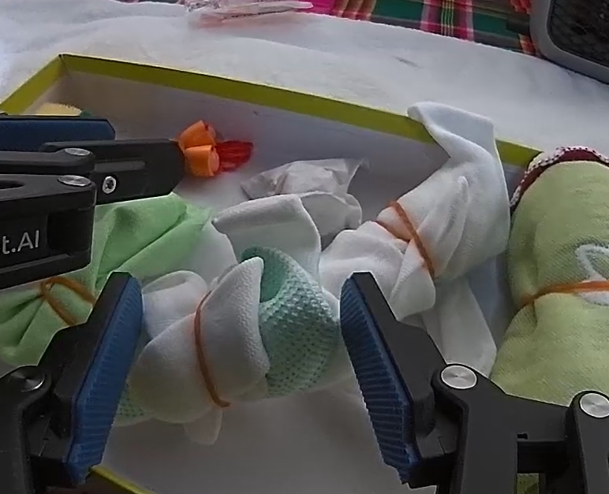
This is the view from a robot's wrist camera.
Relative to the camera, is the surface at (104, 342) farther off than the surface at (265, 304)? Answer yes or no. No
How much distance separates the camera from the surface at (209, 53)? Approximately 0.262 metres
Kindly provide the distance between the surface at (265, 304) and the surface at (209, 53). Approximately 0.200 metres
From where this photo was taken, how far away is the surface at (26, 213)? Approximately 0.077 metres
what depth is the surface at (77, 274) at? Approximately 0.146 metres
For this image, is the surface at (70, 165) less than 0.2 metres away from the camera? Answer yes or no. Yes
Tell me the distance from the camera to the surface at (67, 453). Approximately 0.065 metres
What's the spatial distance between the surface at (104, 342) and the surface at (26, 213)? Approximately 0.029 metres
